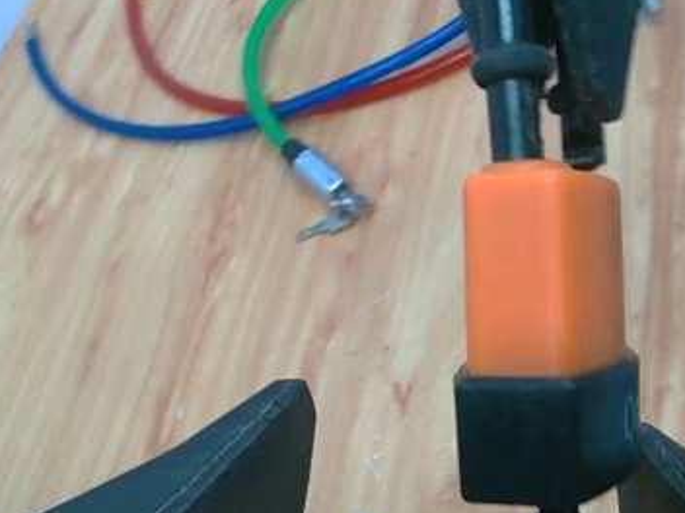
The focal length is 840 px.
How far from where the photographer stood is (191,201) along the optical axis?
0.64 metres

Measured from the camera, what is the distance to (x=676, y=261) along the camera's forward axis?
449 mm

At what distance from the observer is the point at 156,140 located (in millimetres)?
700

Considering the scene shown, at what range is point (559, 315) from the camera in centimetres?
9.9

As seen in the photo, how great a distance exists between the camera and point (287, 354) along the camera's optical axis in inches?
20.80

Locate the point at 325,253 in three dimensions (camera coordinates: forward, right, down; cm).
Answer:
(56.1, -0.9, -0.1)

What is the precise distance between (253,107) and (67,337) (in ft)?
0.69

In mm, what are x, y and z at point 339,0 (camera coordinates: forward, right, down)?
(703, 0, -205)

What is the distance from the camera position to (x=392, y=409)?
0.47 m

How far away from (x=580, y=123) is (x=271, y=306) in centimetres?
44.8

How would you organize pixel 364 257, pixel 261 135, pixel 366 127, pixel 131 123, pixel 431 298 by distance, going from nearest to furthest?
pixel 431 298
pixel 364 257
pixel 366 127
pixel 261 135
pixel 131 123

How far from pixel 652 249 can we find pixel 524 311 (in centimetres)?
39.0

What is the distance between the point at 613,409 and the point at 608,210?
0.03 metres

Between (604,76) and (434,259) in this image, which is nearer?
(604,76)

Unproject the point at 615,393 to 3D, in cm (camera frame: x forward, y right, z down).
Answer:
(10.3, 3.5, 1.7)

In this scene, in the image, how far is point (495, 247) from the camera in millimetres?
103

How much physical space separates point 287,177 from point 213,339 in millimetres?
130

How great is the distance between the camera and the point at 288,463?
0.475ft

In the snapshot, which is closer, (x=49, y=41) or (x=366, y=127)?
(x=366, y=127)

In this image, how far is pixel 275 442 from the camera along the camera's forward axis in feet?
0.46

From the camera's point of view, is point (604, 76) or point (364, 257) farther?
point (364, 257)

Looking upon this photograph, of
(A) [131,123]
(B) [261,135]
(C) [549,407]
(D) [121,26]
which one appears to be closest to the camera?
(C) [549,407]

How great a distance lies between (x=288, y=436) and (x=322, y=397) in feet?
1.18
